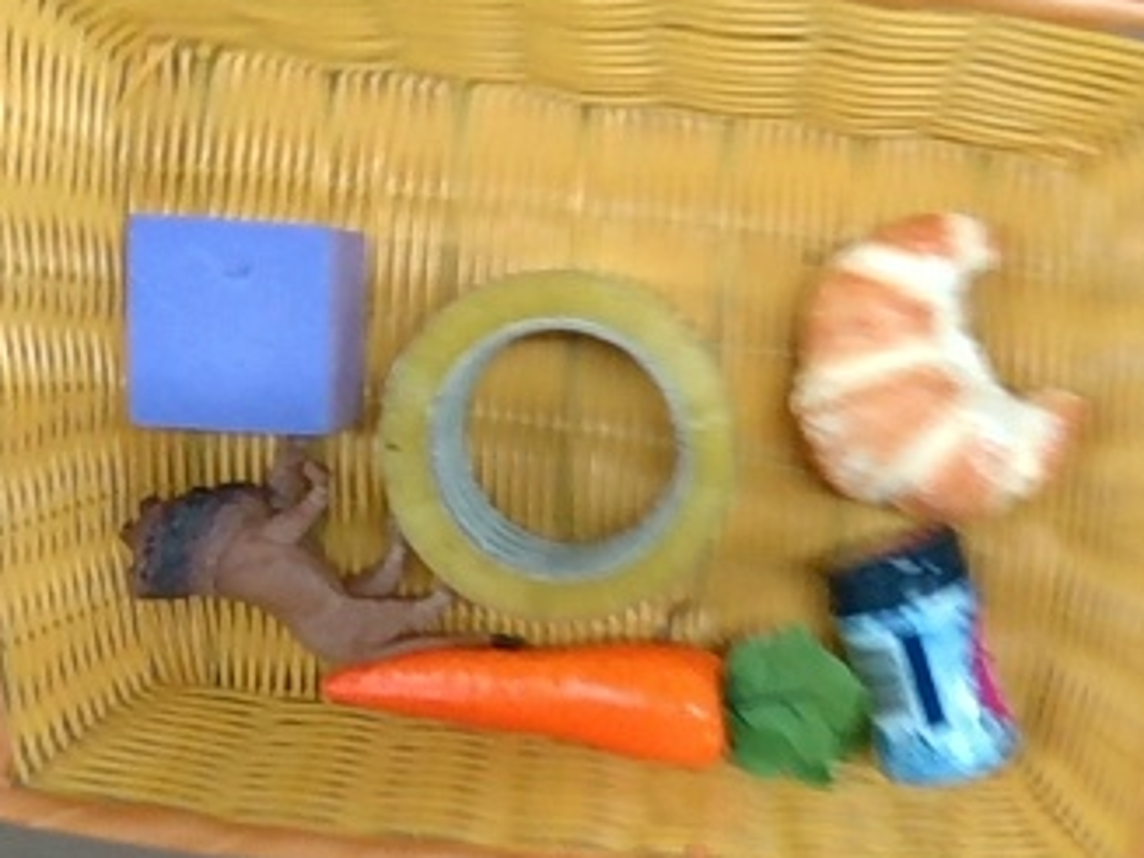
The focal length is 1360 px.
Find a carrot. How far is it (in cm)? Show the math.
Position in the image: (627, 698)
Edge pixels: (393, 656), (721, 711)
Apparent size = sqrt((721 - 393)^2 + (711 - 656)^2) = 333 px
Actual size: about 11.5 cm
Distance = focal length * actual size / apparent size = 1360 * 11.5 / 333 = 47.0 cm
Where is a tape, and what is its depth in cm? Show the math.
Position in the image: (502, 565)
Edge pixels: (383, 444), (732, 444)
Apparent size = 732 - 383 = 349 px
Actual size: about 10.9 cm
Distance = focal length * actual size / apparent size = 1360 * 10.9 / 349 = 42.5 cm
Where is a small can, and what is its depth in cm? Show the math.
Position in the image: (907, 604)
Edge pixels: (886, 546), (959, 780)
Apparent size = sqrt((959 - 886)^2 + (780 - 546)^2) = 245 px
Actual size: about 8.0 cm
Distance = focal length * actual size / apparent size = 1360 * 8.0 / 245 = 44.4 cm
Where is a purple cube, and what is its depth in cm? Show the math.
Position in the image: (246, 313)
Edge pixels: (127, 323), (362, 323)
Apparent size = 362 - 127 = 235 px
Actual size: about 6.8 cm
Distance = focal length * actual size / apparent size = 1360 * 6.8 / 235 = 39.4 cm
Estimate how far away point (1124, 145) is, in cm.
42.8
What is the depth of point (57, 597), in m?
0.443
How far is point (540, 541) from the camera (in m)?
0.467
